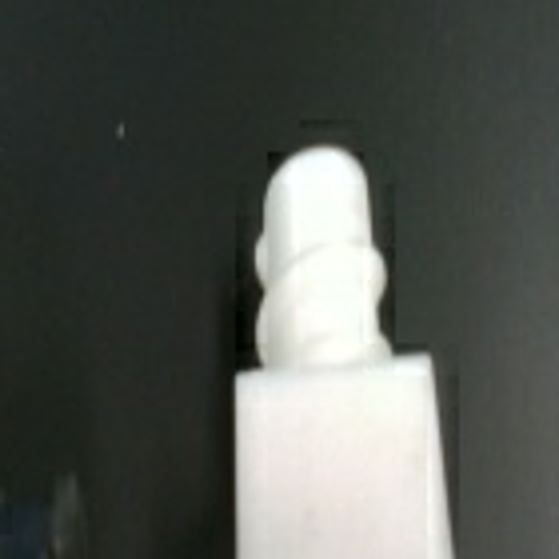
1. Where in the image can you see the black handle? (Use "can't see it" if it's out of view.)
can't see it
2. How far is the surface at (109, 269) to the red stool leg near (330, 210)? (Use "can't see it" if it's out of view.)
can't see it
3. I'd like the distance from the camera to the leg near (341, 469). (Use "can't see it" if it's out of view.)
About 9.3 cm.
